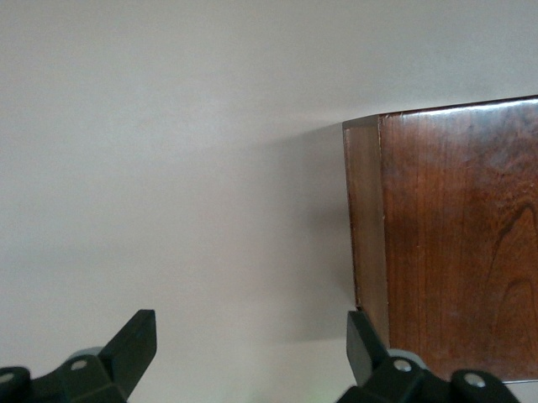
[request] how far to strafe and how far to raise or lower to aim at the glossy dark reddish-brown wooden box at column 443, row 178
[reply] 19.8 cm right and 7.5 cm up, then it's aligned.
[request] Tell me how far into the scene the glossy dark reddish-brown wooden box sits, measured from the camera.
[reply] Close to 35.5 cm.
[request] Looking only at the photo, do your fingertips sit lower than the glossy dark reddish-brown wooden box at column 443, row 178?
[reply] Yes.
